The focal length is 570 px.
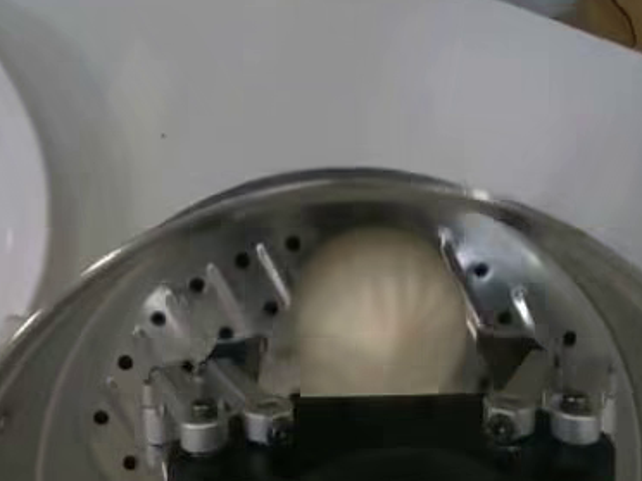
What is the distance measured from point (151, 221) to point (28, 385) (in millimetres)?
189

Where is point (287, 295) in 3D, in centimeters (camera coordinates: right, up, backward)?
(-1.4, -2.4, -25.4)

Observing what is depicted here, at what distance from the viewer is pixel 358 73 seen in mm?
383

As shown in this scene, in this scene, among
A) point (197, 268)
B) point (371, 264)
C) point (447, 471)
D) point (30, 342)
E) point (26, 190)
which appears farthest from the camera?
point (26, 190)

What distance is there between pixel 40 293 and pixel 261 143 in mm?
184

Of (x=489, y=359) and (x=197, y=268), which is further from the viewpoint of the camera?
(x=197, y=268)

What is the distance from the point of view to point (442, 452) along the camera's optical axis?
136 mm

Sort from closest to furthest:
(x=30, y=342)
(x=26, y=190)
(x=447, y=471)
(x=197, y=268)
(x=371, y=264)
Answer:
1. (x=447, y=471)
2. (x=30, y=342)
3. (x=371, y=264)
4. (x=197, y=268)
5. (x=26, y=190)

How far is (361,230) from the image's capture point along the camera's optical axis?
0.783ft

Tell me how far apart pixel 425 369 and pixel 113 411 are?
14.1 centimetres

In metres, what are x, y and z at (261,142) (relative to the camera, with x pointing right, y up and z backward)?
(-0.040, 0.067, -0.391)

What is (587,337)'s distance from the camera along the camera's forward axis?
26.3 centimetres

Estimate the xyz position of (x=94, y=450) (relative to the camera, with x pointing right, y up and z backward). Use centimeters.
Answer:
(-10.1, -9.4, -26.3)

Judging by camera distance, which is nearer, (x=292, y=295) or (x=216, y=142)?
(x=292, y=295)

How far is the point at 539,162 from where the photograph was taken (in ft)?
1.288

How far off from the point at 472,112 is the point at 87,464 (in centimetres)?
30.8

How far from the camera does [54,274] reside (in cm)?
40.3

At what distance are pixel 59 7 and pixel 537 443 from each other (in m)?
0.383

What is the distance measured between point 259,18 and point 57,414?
26.6 centimetres

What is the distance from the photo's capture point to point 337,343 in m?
0.242

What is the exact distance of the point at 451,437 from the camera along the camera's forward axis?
146 mm

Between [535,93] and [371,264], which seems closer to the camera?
[371,264]

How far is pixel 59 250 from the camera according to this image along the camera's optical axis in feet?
1.314
